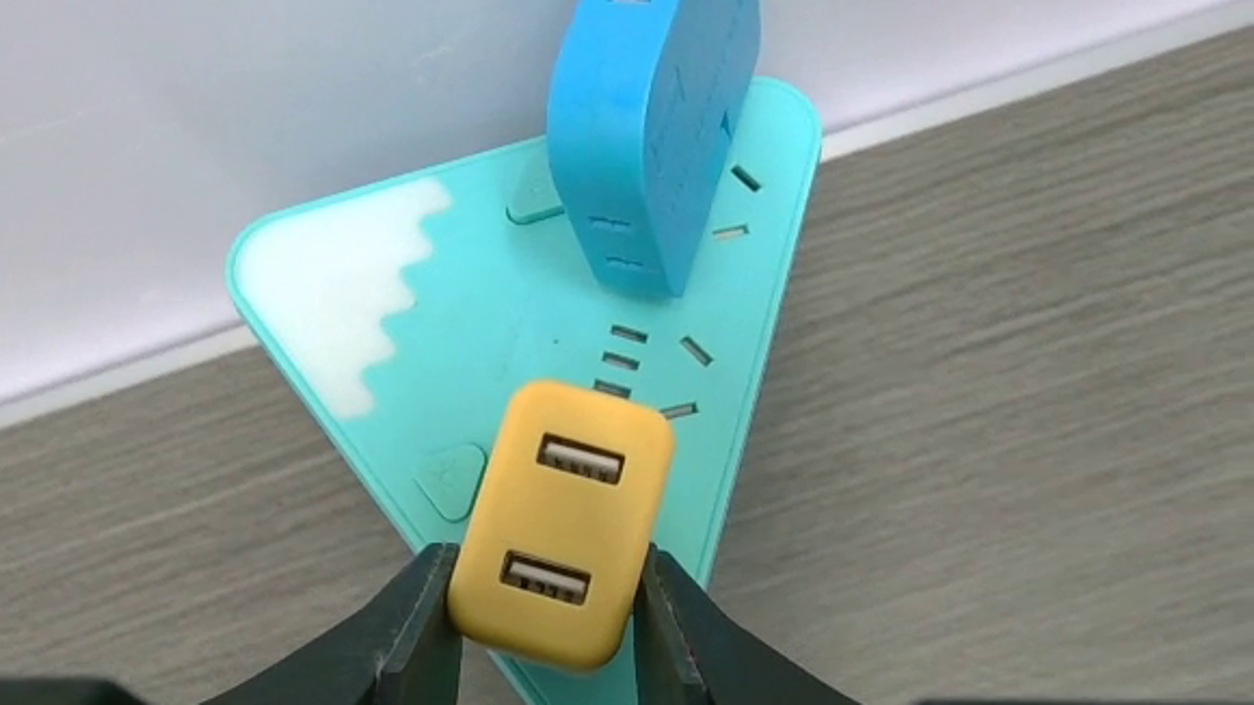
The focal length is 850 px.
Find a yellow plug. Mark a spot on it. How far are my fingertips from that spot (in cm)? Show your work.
Where the fingertips would meet: pixel (549, 575), depth ≈ 14.9 cm
Yellow plug: pixel (558, 522), depth ≈ 12.1 cm
Forward = object depth - fingertip depth = 12.1 - 14.9 = -2.8 cm
Right of the fingertips ≈ 0.2 cm
Down from the fingertips ≈ -1.1 cm
Distance = √(forward² + right² + down²) = √((-2.8)² + 0.2² + (-1.1)²) = 3.0 cm
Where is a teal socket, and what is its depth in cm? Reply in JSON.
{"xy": [368, 323], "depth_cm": 16.3}
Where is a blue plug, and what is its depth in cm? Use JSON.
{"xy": [654, 107], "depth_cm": 13.2}
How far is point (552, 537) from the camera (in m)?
0.121
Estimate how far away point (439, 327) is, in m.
0.162
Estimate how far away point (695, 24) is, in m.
0.142
